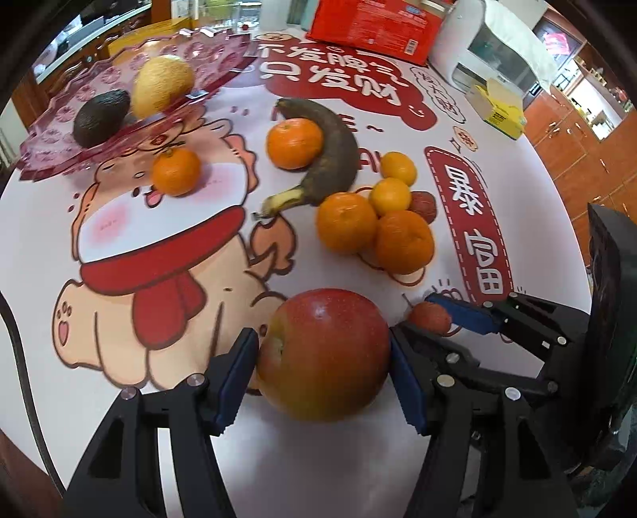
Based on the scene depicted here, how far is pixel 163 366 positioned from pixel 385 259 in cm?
16.2

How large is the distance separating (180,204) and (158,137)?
9.8 cm

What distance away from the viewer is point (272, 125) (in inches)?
8.18

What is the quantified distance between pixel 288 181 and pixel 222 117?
0.11m

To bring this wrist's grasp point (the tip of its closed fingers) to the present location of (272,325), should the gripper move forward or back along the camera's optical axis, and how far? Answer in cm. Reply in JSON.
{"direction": "back", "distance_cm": 2.6}

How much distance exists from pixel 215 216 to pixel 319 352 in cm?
12.6

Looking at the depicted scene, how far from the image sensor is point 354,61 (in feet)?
1.03

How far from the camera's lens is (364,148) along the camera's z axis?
221 millimetres

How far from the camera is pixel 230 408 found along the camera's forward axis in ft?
0.24

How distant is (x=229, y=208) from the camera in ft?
0.55

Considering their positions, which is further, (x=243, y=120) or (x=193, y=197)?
(x=243, y=120)

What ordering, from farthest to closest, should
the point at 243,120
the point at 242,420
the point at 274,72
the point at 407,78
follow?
the point at 407,78 > the point at 274,72 > the point at 243,120 > the point at 242,420

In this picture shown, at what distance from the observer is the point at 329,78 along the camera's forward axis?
26.6 cm

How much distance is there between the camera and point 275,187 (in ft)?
0.60

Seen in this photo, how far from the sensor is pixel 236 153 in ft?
0.61

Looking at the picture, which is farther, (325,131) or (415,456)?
(325,131)

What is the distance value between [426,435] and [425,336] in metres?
0.08

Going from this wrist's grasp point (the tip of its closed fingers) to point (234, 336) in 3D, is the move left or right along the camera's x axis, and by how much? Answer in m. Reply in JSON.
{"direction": "left", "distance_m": 0.051}

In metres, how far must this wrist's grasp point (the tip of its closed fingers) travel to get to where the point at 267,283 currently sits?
0.05

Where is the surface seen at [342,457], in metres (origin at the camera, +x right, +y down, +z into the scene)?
(0.017, 0.124, 0.127)

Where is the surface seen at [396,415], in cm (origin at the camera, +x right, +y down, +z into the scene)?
(5.6, 10.2, 14.4)

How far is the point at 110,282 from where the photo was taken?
130 millimetres

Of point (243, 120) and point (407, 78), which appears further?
point (407, 78)

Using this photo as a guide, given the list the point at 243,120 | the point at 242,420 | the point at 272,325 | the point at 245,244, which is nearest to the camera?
the point at 272,325

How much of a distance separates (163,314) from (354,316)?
120 millimetres

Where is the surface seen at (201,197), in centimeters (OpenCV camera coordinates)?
(-8.8, -5.6, 16.7)

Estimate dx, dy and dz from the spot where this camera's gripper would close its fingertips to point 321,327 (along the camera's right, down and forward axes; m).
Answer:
(0.002, -0.012, -0.036)
